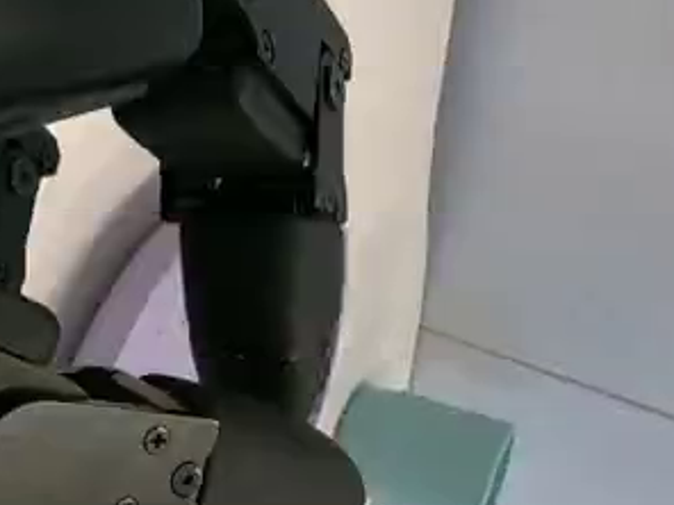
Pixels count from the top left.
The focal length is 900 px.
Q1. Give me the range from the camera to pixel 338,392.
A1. Estimated at 54.7 cm.

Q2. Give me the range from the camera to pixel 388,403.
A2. Estimated at 57.3 cm.

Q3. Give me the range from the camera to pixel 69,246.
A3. Estimated at 24.5 cm.

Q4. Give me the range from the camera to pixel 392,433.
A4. Estimated at 55.8 cm.

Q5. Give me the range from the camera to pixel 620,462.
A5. Estimated at 65.0 cm.

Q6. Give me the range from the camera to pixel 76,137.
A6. Estimated at 23.5 cm.

